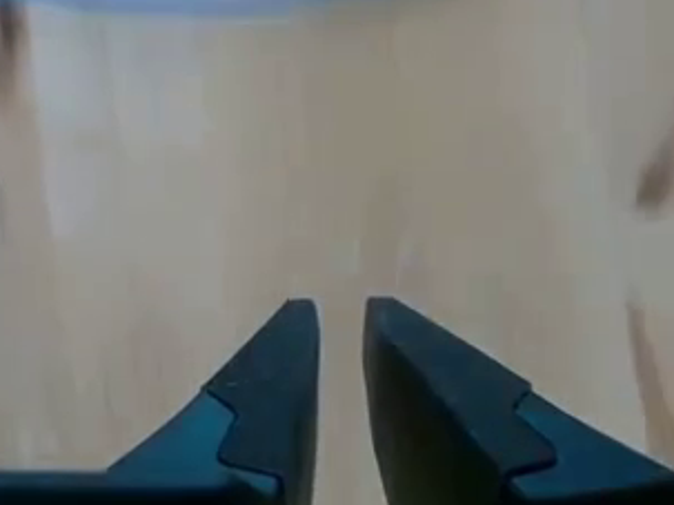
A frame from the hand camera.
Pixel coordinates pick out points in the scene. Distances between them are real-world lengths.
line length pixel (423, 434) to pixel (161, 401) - 10.5 centimeters
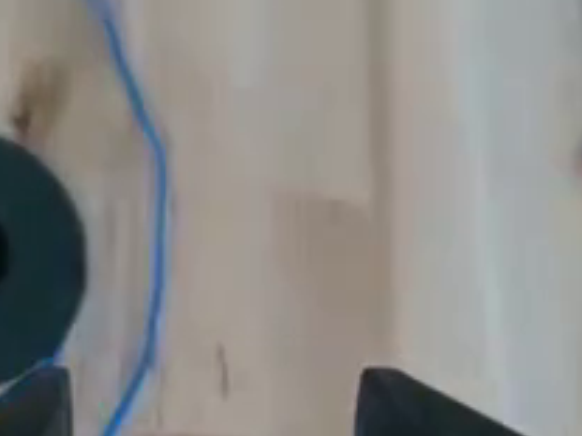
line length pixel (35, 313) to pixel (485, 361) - 17.3 centimeters
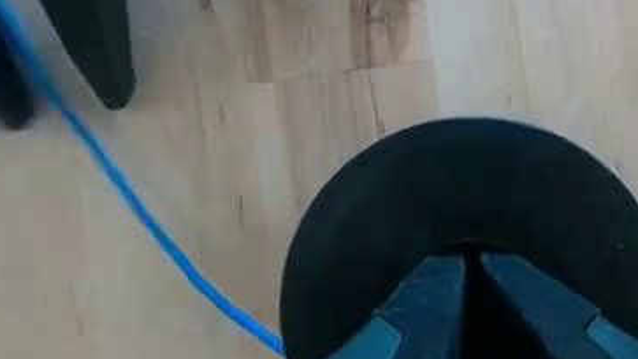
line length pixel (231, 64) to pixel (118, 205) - 3.6 centimeters
